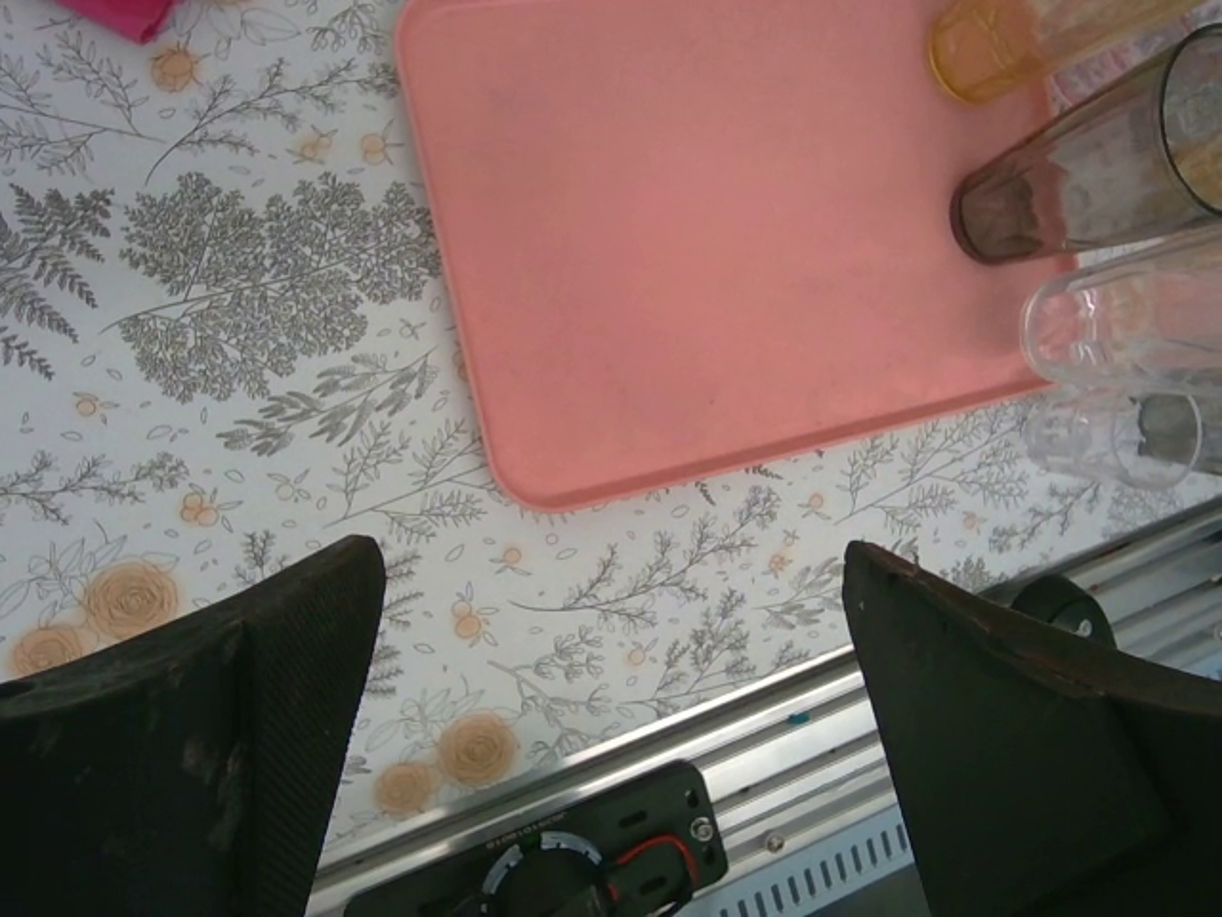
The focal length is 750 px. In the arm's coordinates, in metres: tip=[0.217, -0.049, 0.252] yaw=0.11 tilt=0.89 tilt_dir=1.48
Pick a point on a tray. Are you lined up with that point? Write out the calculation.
Tray: at (726, 230)
Spot straight below the gripper: (503, 496)
Error right in the image ~ 0.123 m
Error up in the image ~ 0.145 m
Image right, in the arm's axes = (cos(yaw), sin(yaw)) = (cos(0.11), sin(0.11)) = (0.994, 0.110)
Image up, in the arm's axes = (-sin(yaw), cos(yaw)) = (-0.110, 0.994)
Move = error right * image right + error up * image up = 0.123 * (0.994, 0.110) + 0.145 * (-0.110, 0.994) = (0.106, 0.158) m
Target = tip + move = (0.217, -0.049) + (0.106, 0.158) = (0.323, 0.109) m
Distance to move = sqrt(0.106**2 + 0.158**2) = 0.190 m
Lined up (within 0.02 m)? 0.190 >= 0.02, so no
